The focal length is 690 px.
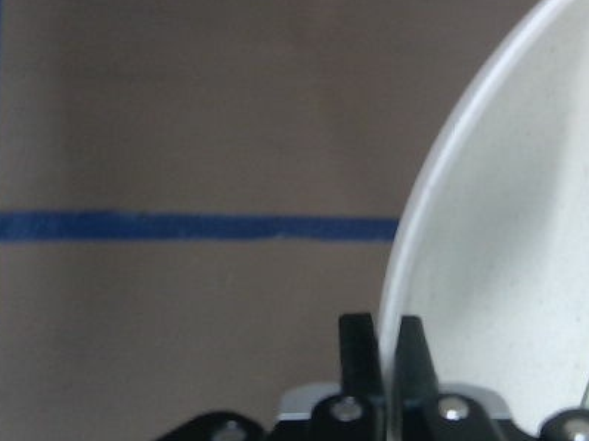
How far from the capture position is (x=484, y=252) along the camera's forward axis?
160 mm

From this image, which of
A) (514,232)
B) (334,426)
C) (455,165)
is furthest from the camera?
(514,232)

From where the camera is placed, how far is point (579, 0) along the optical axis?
138 millimetres

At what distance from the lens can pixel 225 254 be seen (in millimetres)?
259

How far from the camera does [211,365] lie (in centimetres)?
27.1

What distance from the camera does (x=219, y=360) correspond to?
27.1 cm

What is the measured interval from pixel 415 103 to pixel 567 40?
0.414 feet

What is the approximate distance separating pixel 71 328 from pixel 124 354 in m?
0.022

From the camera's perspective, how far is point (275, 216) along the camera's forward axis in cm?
26.2

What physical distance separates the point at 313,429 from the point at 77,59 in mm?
158

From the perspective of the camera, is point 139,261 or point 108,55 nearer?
point 108,55

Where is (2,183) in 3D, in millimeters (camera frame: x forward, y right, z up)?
(225, -93, 12)

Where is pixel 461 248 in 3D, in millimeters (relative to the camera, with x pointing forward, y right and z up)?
(155, 38, -6)

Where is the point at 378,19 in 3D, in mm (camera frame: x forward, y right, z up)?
(252, 31, 75)

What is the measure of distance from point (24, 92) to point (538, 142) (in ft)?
0.510

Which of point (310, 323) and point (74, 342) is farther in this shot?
point (310, 323)

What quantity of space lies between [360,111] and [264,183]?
0.046 meters

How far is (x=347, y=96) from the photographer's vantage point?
0.844 feet

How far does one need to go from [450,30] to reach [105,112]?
0.134m

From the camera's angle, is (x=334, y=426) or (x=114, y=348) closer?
(x=334, y=426)

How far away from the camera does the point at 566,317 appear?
17.7cm

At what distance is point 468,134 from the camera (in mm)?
133

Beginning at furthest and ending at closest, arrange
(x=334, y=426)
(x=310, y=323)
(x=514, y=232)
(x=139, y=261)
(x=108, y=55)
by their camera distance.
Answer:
(x=310, y=323), (x=139, y=261), (x=108, y=55), (x=514, y=232), (x=334, y=426)
